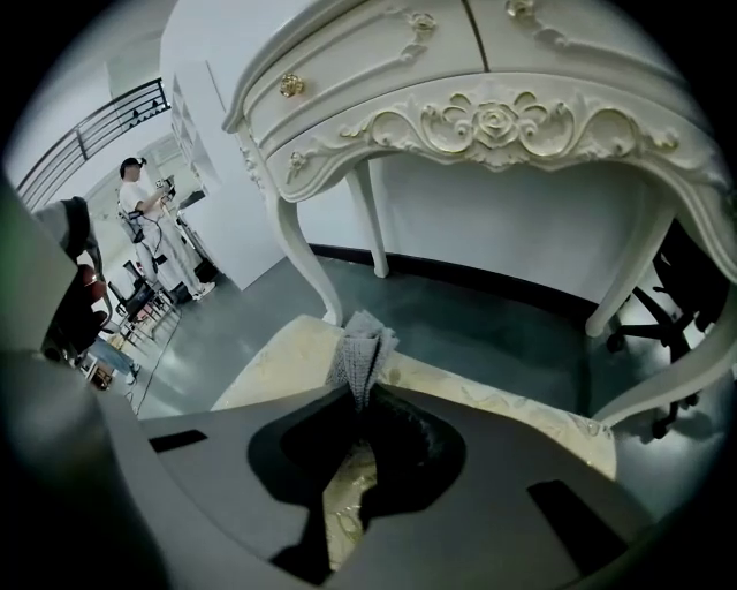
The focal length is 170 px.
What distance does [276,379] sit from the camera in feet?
0.457

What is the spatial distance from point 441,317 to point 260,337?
3.059 feet

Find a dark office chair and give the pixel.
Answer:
[678, 301]

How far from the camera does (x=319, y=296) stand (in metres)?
0.961

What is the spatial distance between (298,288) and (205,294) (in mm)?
1494

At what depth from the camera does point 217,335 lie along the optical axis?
1.012 metres

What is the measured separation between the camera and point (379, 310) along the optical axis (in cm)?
78.2

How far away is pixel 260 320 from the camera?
0.973m

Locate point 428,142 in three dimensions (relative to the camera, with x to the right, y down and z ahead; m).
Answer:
(0.063, -0.156, 0.134)

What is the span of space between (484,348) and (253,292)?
4.878 feet

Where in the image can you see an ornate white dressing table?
[485, 108]

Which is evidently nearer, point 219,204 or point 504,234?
point 504,234

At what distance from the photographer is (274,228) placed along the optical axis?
1.356 ft

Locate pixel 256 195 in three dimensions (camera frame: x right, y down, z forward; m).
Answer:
(-0.869, -0.813, 1.126)

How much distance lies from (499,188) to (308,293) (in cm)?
101.6

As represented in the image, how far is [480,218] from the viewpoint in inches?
19.55

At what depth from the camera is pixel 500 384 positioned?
434 mm

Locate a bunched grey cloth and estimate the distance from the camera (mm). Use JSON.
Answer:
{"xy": [364, 345], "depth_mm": 106}

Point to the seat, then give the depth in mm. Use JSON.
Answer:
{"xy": [271, 375], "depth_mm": 144}

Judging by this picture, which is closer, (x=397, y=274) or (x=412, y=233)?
(x=412, y=233)

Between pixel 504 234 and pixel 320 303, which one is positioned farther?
pixel 320 303
